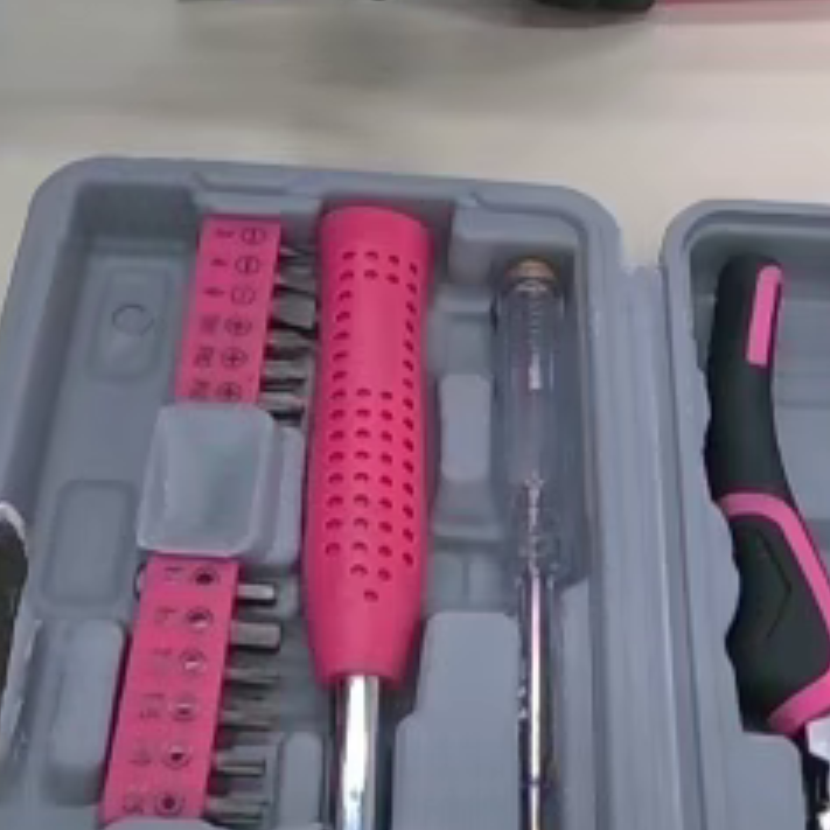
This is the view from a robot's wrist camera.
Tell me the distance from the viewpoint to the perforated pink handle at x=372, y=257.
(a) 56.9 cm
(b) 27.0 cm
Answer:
b
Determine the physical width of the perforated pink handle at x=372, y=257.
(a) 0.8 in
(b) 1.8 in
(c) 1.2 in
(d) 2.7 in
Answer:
a
